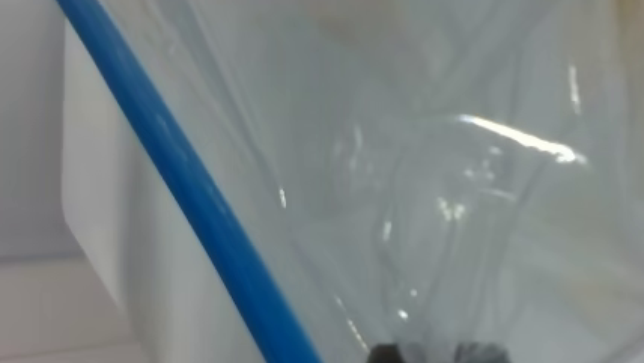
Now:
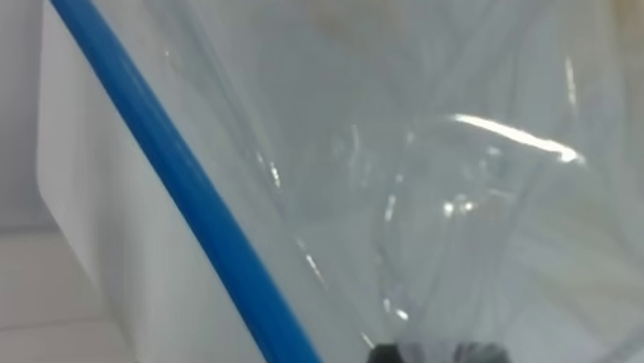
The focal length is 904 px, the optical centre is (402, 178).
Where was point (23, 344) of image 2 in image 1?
out of view
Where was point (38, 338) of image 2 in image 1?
[66, 362]
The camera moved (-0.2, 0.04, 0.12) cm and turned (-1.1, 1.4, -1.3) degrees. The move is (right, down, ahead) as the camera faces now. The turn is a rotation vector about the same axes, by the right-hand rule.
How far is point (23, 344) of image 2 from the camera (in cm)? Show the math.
Match in image 1: out of view, so can't triangulate
Depth by eye ≈ 171.5 cm
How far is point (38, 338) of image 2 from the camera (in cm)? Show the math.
Match in image 1: (66, 362)
Lens distortion: small
Corrected for the turn = (66, 362) rotated by (1.1, -1.4, 1.3) degrees = (38, 338)
Disparity in x = 38 - 38 = 0 px, too small to triangulate
Depth by eye ≈ 172.7 cm
